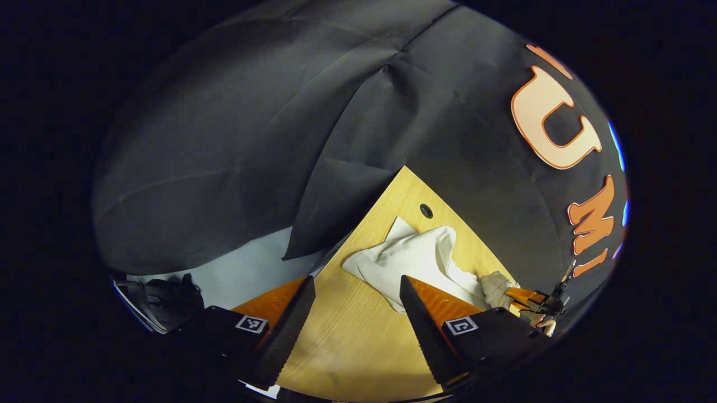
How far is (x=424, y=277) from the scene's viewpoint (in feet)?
1.10

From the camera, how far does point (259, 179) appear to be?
1.333ft

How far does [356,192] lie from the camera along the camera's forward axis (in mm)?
607

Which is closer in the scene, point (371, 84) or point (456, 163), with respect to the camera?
point (371, 84)

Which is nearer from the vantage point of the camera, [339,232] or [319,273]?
[319,273]

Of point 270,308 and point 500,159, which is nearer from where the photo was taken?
point 270,308

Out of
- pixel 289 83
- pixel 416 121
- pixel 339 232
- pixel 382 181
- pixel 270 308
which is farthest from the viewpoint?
pixel 339 232

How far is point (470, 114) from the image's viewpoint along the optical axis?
1.168 feet

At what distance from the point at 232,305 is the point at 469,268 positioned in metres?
0.93

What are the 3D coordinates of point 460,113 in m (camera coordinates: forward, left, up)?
(0.369, -0.279, 0.281)

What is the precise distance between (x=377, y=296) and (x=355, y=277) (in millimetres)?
55

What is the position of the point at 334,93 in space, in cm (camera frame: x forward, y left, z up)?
(30.9, 5.0, 26.5)

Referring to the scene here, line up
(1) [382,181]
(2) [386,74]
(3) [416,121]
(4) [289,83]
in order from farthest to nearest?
1. (1) [382,181]
2. (3) [416,121]
3. (2) [386,74]
4. (4) [289,83]

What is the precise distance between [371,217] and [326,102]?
0.30 meters

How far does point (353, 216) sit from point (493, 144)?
0.60 m

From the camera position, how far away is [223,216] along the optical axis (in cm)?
41.5

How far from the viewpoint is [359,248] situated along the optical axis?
0.31 meters

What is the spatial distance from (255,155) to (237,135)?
0.252ft

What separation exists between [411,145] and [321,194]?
1.097 ft

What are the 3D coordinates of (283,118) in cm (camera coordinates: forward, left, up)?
(30.3, 15.2, 19.7)

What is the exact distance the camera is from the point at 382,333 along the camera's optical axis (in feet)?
0.71

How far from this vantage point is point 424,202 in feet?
1.75

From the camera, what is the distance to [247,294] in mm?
588
